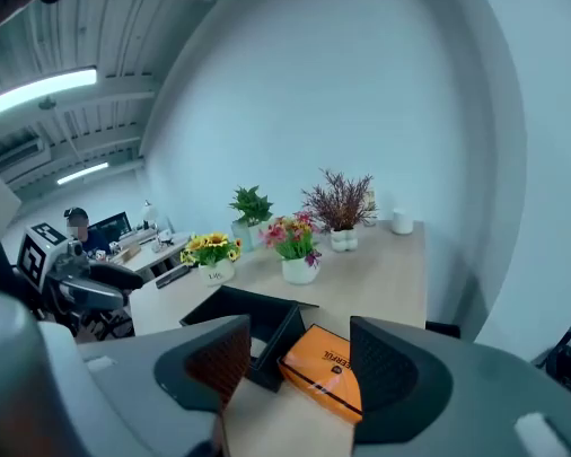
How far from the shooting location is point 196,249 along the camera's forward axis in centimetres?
52.4

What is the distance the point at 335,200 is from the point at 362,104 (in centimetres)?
55.1

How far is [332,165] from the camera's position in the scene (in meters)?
0.863

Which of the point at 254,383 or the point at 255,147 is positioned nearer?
the point at 254,383

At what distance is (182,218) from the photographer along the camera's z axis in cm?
250.9

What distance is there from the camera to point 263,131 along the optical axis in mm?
1055

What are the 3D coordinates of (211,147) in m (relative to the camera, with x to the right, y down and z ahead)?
(-0.703, -0.764, 1.468)

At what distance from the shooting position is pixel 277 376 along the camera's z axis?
0.677ft

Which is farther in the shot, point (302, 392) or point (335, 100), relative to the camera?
point (335, 100)

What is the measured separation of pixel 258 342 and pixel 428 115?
1.000 metres

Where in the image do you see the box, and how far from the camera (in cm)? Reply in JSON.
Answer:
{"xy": [260, 307], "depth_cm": 32.6}

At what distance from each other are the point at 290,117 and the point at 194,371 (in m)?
1.115

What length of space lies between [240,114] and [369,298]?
137.9cm

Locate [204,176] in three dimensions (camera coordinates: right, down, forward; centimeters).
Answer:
(-86.3, -55.3, 170.2)

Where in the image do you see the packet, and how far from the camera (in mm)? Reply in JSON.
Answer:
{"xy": [325, 370], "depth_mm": 172}

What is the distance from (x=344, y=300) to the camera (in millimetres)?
362

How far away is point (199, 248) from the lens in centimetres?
52.5

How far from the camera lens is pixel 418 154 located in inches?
23.24

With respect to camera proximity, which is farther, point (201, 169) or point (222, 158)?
point (201, 169)
